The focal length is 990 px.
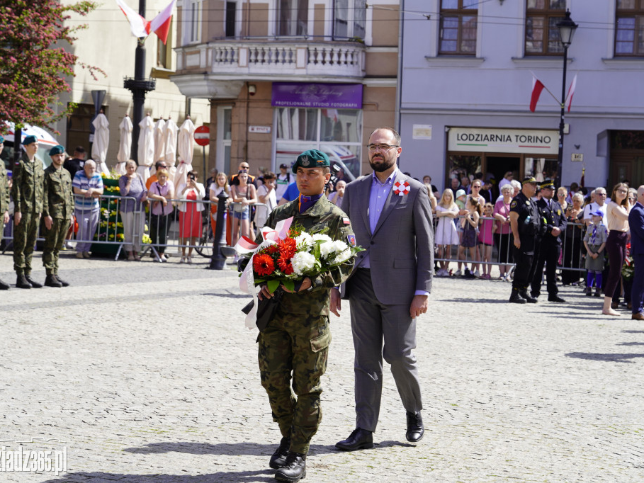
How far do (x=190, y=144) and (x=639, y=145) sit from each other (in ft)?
41.4

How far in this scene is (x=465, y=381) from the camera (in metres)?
8.41

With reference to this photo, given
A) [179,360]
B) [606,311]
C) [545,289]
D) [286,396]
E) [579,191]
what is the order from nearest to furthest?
1. [286,396]
2. [179,360]
3. [606,311]
4. [545,289]
5. [579,191]

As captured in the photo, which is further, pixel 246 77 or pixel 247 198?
pixel 246 77

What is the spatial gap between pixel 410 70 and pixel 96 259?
43.5 ft

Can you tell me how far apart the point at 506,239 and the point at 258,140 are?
530 inches

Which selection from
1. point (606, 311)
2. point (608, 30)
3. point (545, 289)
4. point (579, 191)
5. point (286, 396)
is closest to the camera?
point (286, 396)

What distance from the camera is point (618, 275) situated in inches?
565

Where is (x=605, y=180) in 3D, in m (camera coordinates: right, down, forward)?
(7.97, -1.70, 27.75)

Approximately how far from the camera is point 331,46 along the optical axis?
29768 mm

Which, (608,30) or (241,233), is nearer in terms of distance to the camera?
(241,233)

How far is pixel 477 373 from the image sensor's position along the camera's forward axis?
8.84 m

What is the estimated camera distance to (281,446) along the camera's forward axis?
5.70m

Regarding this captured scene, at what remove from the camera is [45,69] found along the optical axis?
68.0ft

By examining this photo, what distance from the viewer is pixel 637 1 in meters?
27.9

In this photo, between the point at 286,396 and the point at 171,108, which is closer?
the point at 286,396

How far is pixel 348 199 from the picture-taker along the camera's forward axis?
265 inches

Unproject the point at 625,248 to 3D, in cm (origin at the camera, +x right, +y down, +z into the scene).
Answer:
(450, 10, 1464)

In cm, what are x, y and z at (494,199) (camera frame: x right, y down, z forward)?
(505, -123, 2884)

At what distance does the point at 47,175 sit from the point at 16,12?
795cm

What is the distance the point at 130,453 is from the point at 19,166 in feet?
29.1

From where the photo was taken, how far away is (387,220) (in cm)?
644

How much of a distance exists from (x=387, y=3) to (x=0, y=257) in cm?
1588
